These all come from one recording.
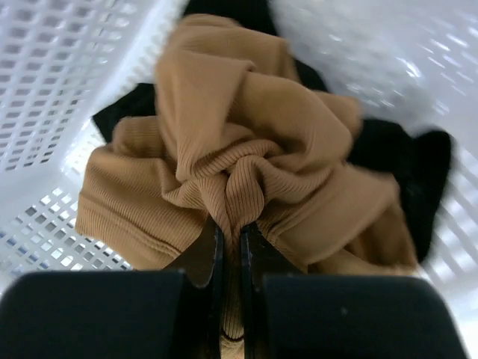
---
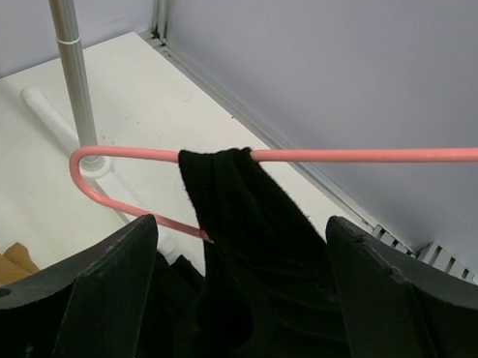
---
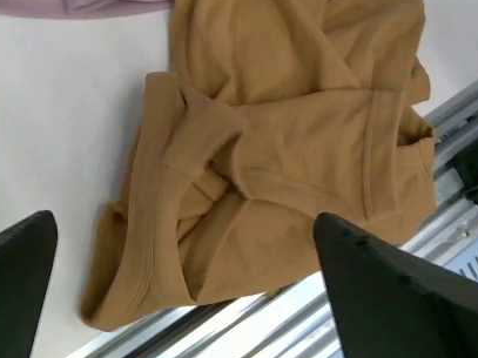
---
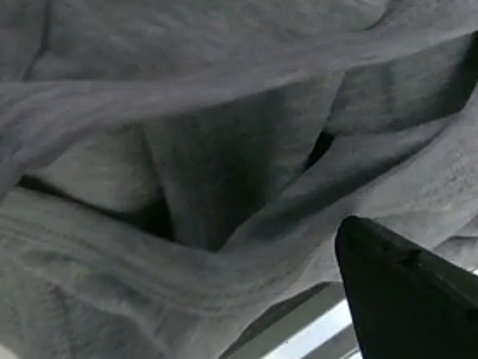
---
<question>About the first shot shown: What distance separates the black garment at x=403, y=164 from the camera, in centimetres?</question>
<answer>around 18.2 cm</answer>
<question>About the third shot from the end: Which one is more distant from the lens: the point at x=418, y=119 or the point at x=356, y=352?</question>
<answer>the point at x=418, y=119</answer>
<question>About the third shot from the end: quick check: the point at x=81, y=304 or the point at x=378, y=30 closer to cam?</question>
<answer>the point at x=81, y=304</answer>
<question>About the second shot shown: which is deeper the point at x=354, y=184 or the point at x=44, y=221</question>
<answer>the point at x=354, y=184</answer>
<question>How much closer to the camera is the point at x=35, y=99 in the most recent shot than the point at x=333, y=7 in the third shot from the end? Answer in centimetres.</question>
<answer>44.7 cm</answer>
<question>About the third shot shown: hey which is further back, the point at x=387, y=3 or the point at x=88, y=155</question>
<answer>the point at x=387, y=3</answer>
